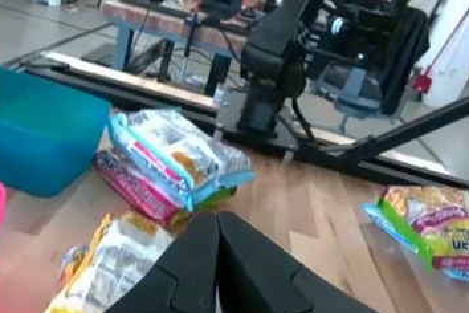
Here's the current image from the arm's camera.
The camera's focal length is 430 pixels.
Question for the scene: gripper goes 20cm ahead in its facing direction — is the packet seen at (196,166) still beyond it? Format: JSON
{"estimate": true}

